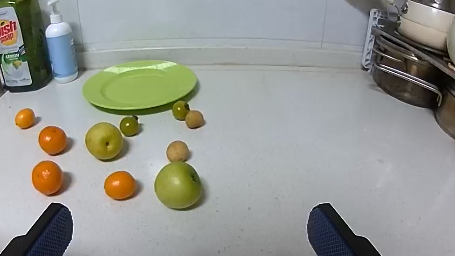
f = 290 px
- Against the yellow-green pear, is the green apple positioned right or left in this shot?
= right
- Measured from the camera, is the bare green plate located at <139, 86> farther or closer than the green apple?
= farther
- Is the yellow-green pear less than 3 cm wide?
= no
- Answer farther or closer: relative to the camera, which way must the yellow-green pear move to reach the bare green plate located at <139, 86>?
= farther
- is the bare green plate located at <139, 86> down or up from the green apple in the frame
= up
- answer left or right: which way must the bare green plate located at <139, 86> move to be horizontally centred in the image?
= right
